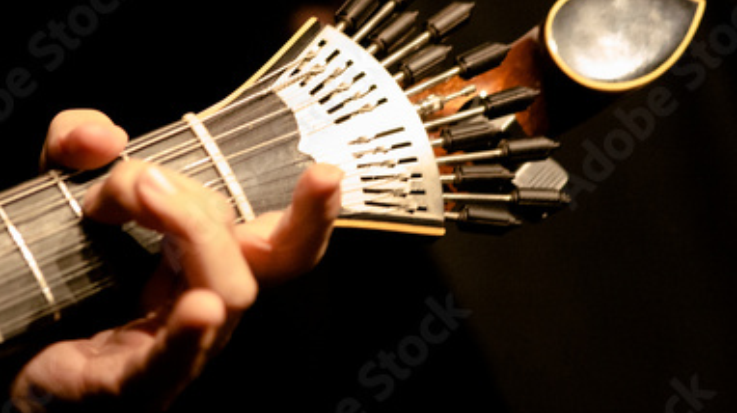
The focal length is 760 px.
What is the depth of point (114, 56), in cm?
34.3
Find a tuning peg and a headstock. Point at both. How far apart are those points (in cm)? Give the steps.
Tuning peg: pixel (506, 151), depth ~ 24.8 cm
Headstock: pixel (467, 101), depth ~ 26.4 cm
Difference across the image ~ 2.0 cm
Depth difference = 26.4 - 24.8 = 1.6 cm
Distance = sqrt(difference across the image**2 + depth difference**2) = sqrt(2.0**2 + 1.6**2) = 2.6 cm
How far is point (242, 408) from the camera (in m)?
0.34
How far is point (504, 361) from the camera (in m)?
0.37
